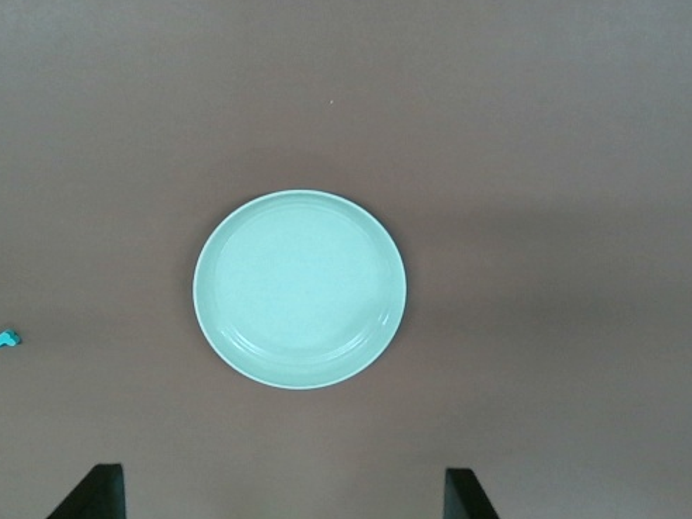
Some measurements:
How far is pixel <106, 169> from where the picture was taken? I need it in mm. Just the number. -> 483
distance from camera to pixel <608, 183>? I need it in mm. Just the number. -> 523
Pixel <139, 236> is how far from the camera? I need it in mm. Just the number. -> 504
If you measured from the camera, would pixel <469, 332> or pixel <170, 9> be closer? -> pixel <170, 9>
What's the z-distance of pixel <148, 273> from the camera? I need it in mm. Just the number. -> 515
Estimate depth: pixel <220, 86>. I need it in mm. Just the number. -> 470
